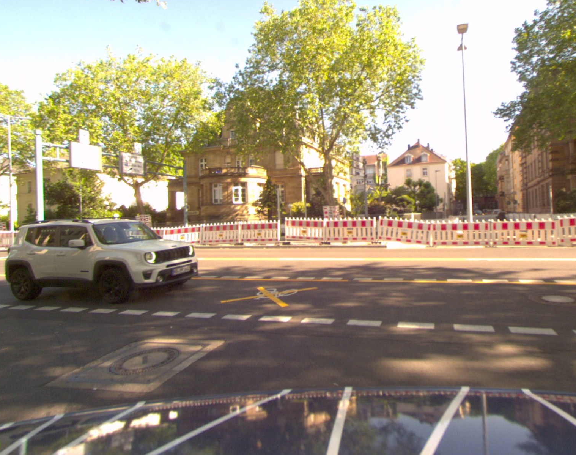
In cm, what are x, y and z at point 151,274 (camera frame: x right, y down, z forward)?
(-257, 90, 738)

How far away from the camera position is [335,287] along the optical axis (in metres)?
7.73

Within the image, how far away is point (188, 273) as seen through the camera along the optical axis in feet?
26.7

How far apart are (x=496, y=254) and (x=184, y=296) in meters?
9.93

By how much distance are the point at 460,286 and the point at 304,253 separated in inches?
305

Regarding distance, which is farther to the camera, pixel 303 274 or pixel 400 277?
pixel 303 274

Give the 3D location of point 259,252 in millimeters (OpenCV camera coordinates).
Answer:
(-1103, 1061, 15657)

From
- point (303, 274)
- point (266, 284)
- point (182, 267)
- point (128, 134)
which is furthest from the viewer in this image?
point (128, 134)

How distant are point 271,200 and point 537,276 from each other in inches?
1212

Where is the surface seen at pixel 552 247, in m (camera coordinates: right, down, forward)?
(9.27, 0.74, 10.70)

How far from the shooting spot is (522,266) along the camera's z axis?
27.3 feet

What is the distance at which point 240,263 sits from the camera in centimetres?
1242

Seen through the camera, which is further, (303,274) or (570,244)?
(570,244)

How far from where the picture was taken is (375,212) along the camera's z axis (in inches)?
1269

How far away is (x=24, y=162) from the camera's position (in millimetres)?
46045

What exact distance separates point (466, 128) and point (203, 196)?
3412cm

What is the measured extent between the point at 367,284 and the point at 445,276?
195cm

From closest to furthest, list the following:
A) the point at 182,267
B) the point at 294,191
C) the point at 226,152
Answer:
the point at 182,267, the point at 294,191, the point at 226,152

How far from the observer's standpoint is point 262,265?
11.8m

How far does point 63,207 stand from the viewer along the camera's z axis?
4795cm

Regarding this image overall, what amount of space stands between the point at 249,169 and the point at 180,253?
32.7 meters

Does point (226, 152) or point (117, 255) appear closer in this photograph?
point (117, 255)

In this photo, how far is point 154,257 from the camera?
7.54m
